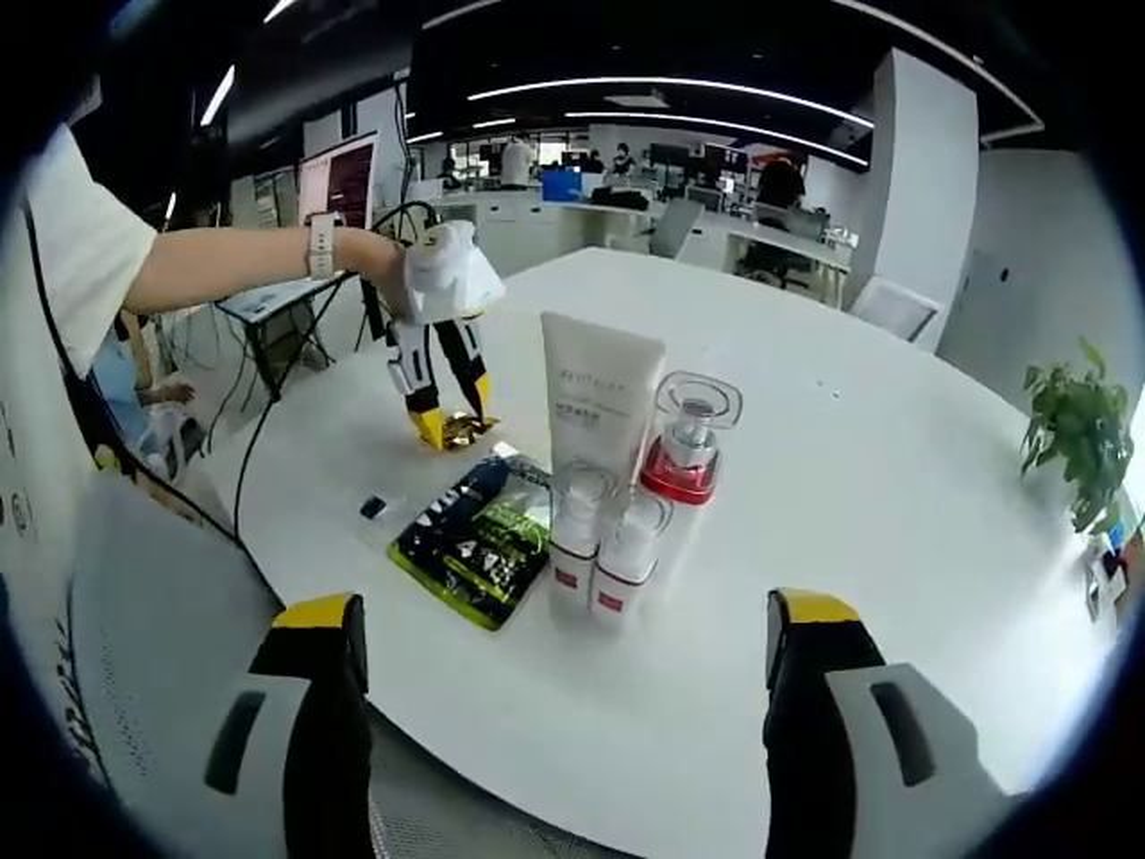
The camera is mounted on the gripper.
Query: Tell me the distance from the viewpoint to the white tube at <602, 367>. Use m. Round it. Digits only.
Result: 0.17
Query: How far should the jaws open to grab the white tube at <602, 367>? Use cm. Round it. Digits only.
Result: 5
